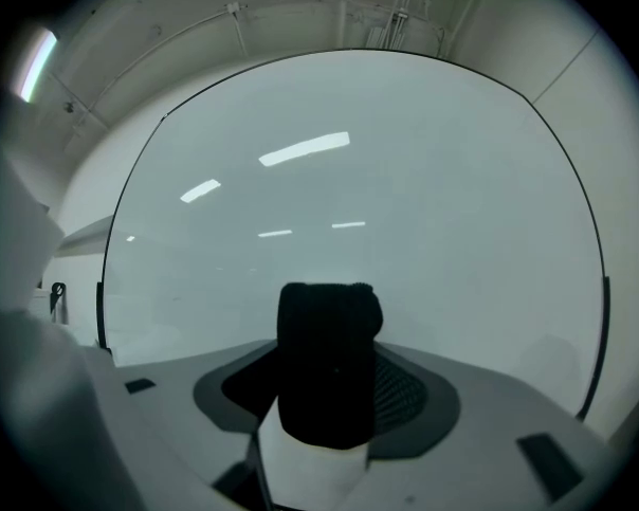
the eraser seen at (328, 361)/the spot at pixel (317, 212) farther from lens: the spot at pixel (317, 212)
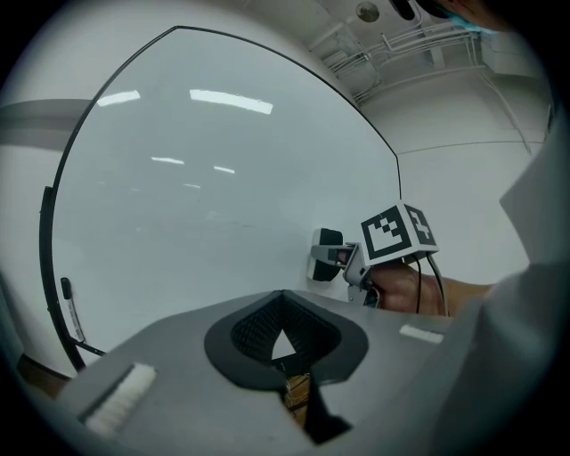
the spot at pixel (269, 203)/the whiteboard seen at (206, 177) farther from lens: the spot at pixel (269, 203)
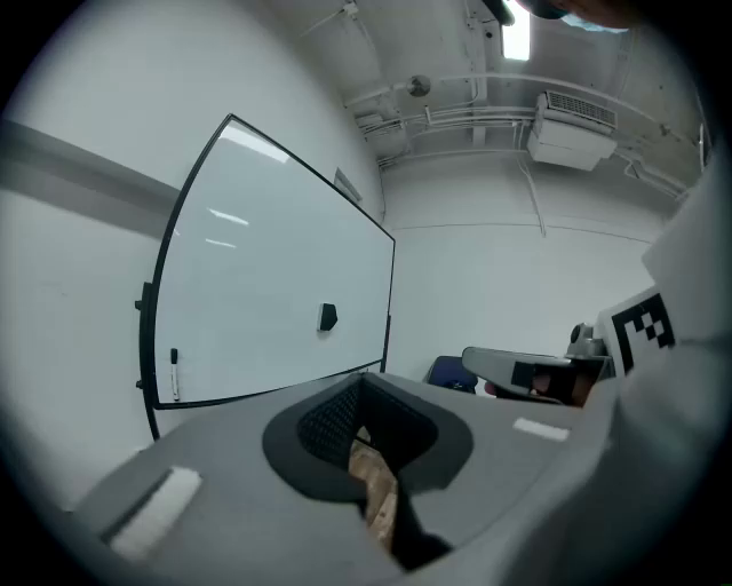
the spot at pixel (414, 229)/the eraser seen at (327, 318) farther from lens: the spot at pixel (414, 229)
